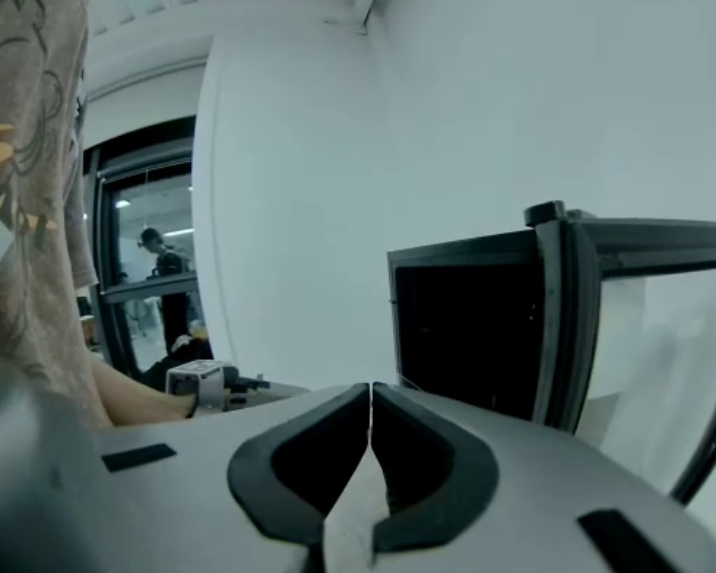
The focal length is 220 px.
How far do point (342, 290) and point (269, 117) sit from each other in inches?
38.33

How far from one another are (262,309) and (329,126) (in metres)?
0.99

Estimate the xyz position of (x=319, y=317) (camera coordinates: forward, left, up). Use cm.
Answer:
(107.2, 18.9, -15.4)

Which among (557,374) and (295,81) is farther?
(295,81)

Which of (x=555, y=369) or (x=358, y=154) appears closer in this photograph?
(x=555, y=369)

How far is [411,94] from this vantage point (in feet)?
2.75

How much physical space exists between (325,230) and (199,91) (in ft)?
4.15

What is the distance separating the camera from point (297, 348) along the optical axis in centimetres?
105.4

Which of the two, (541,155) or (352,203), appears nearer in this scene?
(541,155)

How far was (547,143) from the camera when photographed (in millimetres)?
382

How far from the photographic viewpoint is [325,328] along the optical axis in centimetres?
108.3

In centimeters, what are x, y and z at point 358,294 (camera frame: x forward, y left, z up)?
(111.4, -0.3, -4.1)

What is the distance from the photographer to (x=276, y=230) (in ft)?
3.24

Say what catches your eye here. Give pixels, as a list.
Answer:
- fridge (468,325)

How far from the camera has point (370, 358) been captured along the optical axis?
115.8cm

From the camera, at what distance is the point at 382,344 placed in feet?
3.83

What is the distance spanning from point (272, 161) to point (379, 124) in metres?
0.63

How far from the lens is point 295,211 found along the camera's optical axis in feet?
3.29
